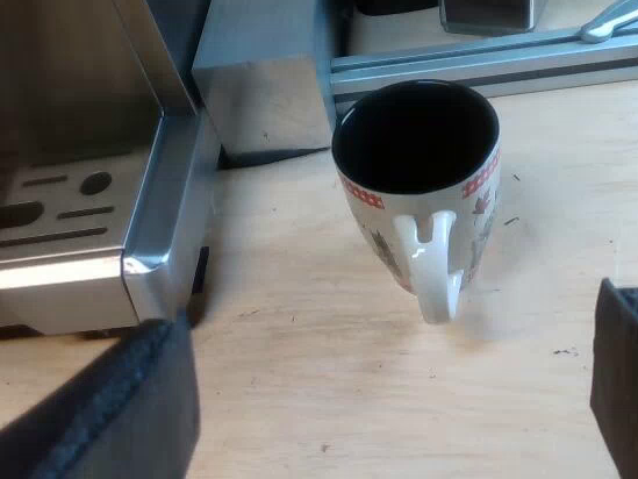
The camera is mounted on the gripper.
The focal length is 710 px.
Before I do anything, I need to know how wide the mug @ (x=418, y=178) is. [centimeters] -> 7.4 centimeters.
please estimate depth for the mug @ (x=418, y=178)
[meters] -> 0.403 meters.
